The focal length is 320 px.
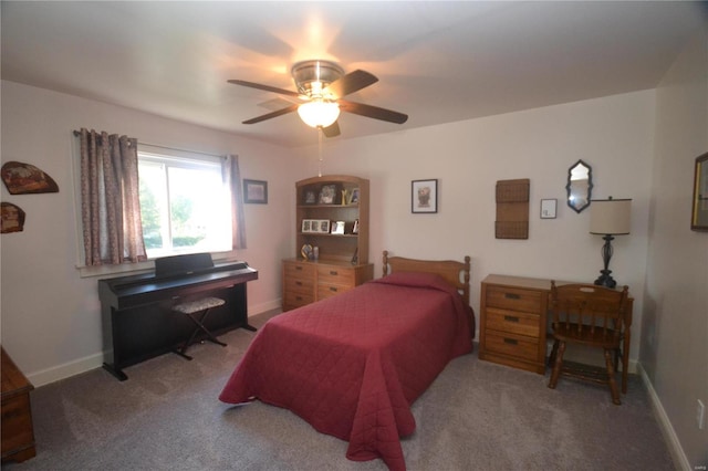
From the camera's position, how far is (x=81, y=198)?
8.86 ft

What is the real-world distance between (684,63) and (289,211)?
4203mm

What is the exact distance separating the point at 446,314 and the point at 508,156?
1683mm

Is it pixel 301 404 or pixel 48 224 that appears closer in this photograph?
pixel 301 404

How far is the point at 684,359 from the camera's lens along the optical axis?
176 cm

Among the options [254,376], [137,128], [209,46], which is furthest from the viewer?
[137,128]

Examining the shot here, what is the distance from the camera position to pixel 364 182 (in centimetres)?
396

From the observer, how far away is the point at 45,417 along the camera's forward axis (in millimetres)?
2143

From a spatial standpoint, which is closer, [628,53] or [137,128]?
[628,53]

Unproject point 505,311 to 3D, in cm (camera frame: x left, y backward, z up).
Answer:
(-135, -283, -68)

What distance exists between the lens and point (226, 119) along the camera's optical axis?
130 inches

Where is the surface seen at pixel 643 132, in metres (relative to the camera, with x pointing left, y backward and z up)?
(-2.36, -2.59, 0.84)

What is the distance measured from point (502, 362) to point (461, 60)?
2.50m

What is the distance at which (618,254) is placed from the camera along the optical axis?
8.89ft

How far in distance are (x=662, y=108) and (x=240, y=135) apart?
4.08 m

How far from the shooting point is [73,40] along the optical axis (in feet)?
5.84

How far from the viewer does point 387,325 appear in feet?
7.36

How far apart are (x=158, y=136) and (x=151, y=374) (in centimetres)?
227

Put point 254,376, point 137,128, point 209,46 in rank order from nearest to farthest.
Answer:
1. point 209,46
2. point 254,376
3. point 137,128

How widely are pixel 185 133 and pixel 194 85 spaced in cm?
121

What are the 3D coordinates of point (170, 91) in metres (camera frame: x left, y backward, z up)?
(1.46, -2.53, 1.15)

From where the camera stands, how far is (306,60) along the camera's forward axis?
1.98m
